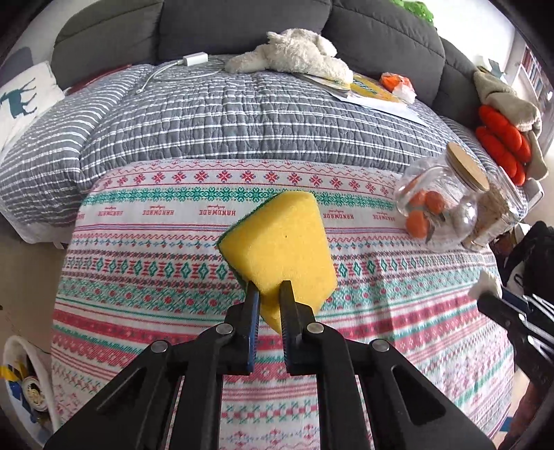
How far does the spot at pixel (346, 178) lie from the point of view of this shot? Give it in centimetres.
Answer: It's about 27.5 cm away.
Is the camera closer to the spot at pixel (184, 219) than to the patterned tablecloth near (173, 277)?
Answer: nope
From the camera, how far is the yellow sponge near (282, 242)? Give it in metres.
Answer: Estimated at 0.115 m.
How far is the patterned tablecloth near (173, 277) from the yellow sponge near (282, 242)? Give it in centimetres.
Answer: About 12.9 cm, straight-line.
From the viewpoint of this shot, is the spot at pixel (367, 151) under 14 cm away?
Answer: nope
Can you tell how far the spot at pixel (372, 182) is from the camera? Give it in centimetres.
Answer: I'd estimate 28.3 cm.
